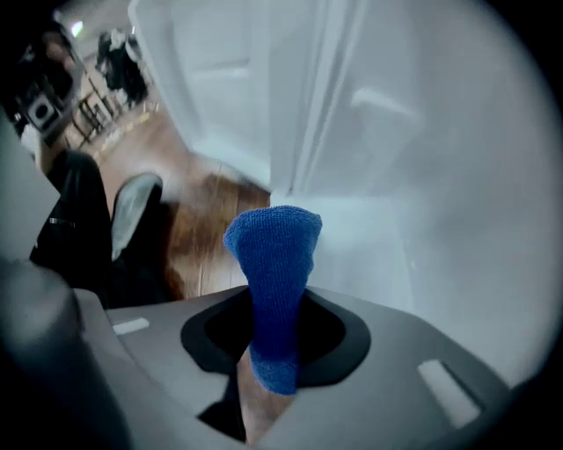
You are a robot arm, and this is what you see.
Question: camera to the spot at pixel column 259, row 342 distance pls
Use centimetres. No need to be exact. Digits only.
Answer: 7

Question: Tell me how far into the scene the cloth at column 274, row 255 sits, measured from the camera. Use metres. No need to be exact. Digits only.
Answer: 0.08

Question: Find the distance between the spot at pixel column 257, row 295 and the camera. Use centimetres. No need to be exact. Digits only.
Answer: 7

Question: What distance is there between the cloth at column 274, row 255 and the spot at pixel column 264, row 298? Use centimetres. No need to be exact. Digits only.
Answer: 3

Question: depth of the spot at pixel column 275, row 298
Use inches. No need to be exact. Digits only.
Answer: 3

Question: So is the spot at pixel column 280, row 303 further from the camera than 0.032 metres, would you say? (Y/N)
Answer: Y

